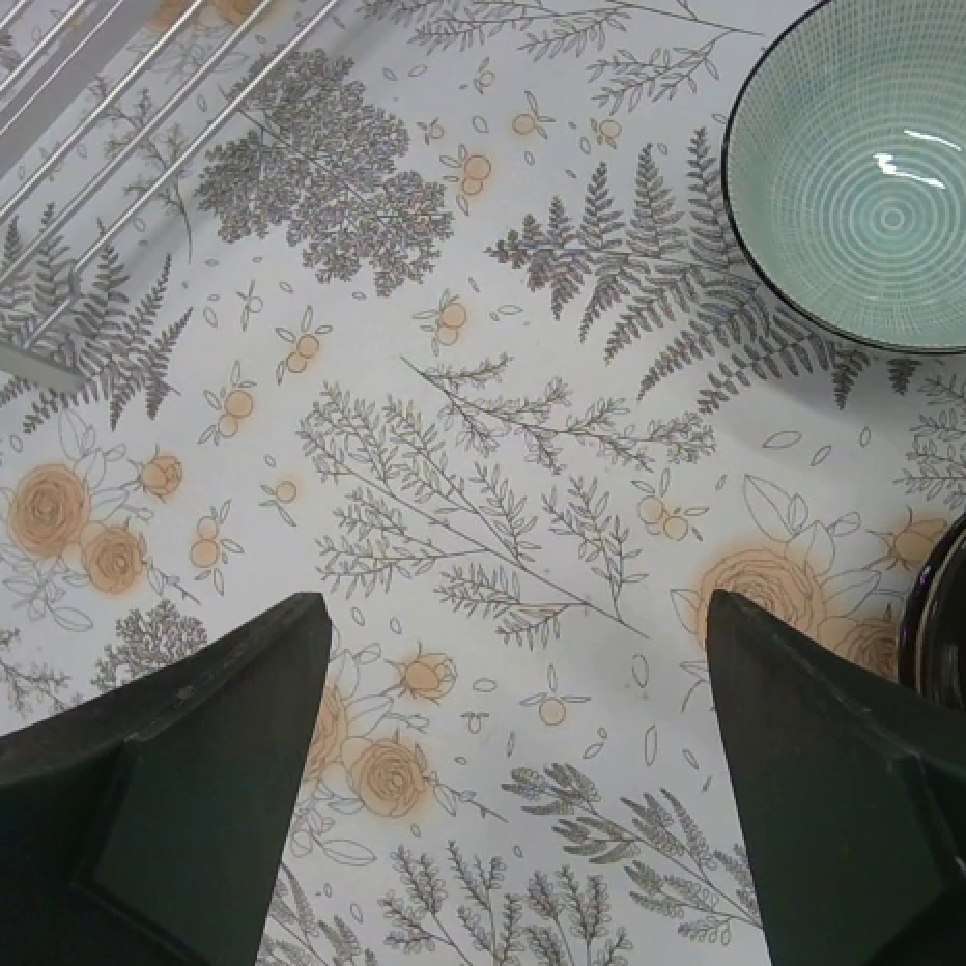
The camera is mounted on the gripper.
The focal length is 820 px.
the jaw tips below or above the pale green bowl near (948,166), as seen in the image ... below
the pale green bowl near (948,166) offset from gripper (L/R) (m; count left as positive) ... -0.13
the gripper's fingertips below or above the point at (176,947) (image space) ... above
